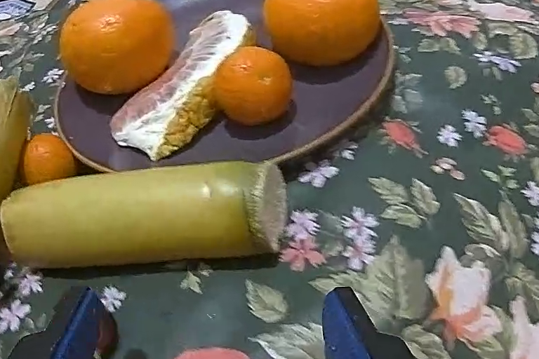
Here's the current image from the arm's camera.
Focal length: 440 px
Question: Do you know how wide the tiny orange at pixel [254, 78] is? Report lengths in centimetres. Roughly is fine. Write numbers in words.
Answer: Four centimetres

Question: Distance of the plate at pixel [332, 99] relative to the tiny orange at pixel [254, 78]? Report lengths in centimetres. Roughly is fine. Write numbers in words.
Answer: Four centimetres

